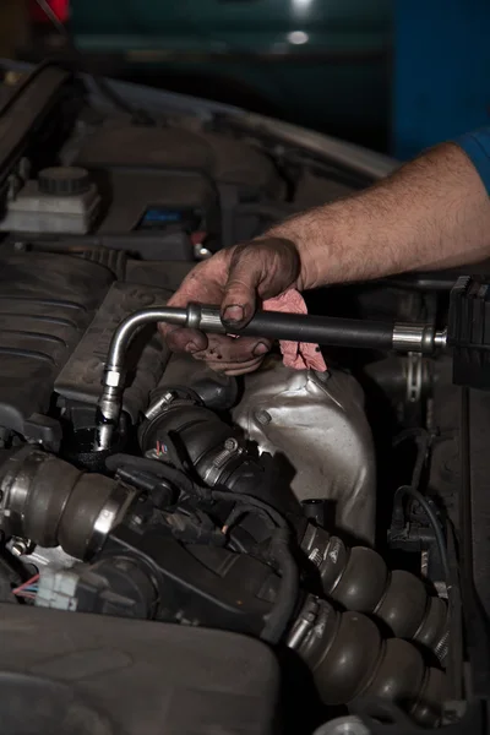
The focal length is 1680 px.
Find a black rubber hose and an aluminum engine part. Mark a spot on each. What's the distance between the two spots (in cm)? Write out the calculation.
Black rubber hose: pixel (320, 330), depth: about 134.7 cm
Aluminum engine part: pixel (316, 439), depth: about 147.0 cm
Offset in the image plane: about 9.3 cm
Depth offset = 147.0 - 134.7 = 12.3 cm
Total distance = sqrt(offset in the image plane^2 + depth offset^2) = sqrt(9.3^2 + 12.3^2) = 15.4 cm
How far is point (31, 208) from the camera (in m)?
1.705
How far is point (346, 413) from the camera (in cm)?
147.3
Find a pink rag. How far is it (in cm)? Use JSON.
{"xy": [295, 348], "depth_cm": 145.1}
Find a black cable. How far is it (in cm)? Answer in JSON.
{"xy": [250, 506], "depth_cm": 126.4}
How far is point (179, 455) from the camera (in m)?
1.316
